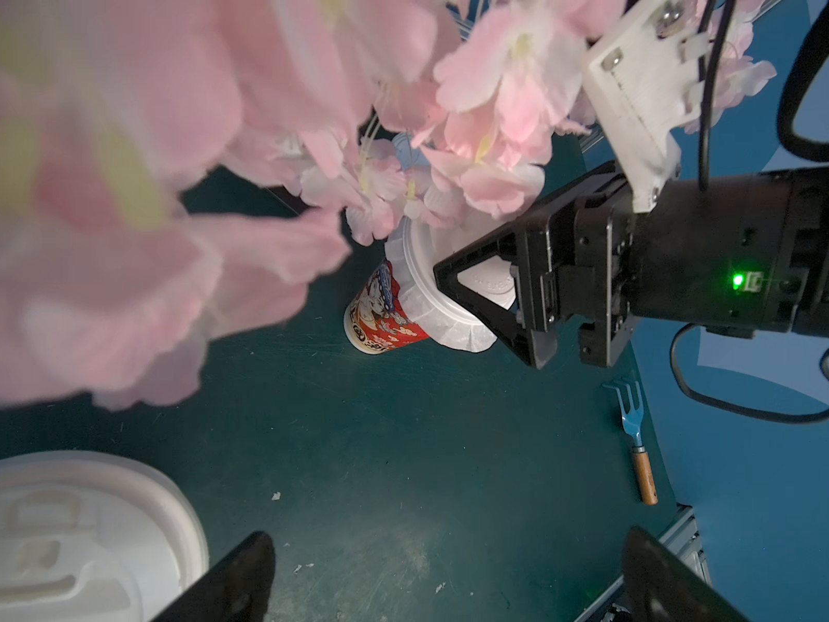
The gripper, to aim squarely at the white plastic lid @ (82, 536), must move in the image down.
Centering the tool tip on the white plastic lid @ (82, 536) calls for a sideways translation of 4.7 inches left.
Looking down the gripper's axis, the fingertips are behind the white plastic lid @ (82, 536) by 0.4 inches.
